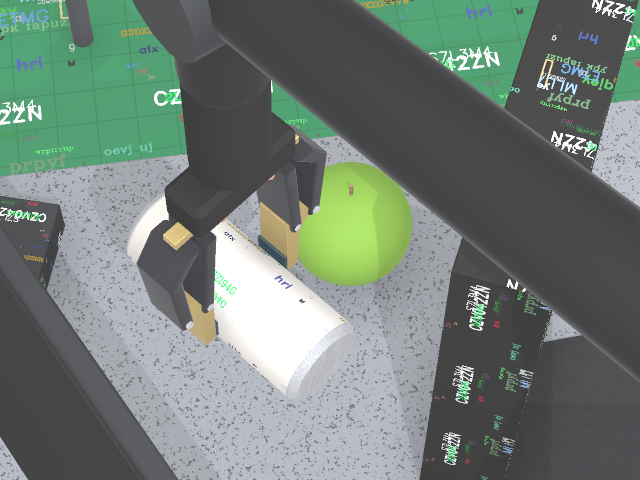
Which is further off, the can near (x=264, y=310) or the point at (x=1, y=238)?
can near (x=264, y=310)
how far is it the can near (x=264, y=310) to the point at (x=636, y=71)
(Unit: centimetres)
142.4
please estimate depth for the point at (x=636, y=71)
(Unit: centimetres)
221.1
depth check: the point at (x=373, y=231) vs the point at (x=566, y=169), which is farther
point at (x=373, y=231)
